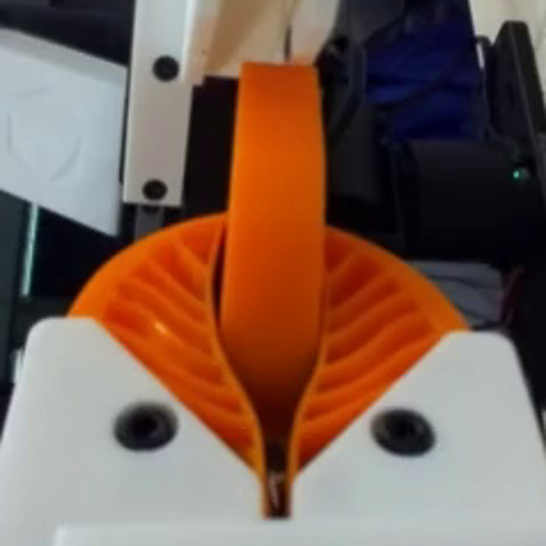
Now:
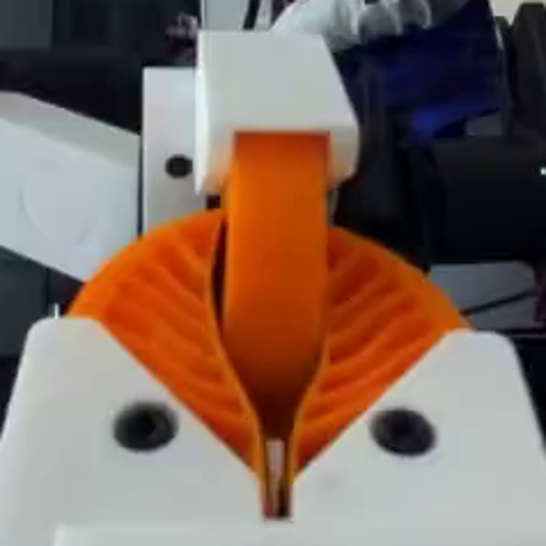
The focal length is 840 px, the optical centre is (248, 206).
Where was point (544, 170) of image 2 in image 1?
[517, 174]
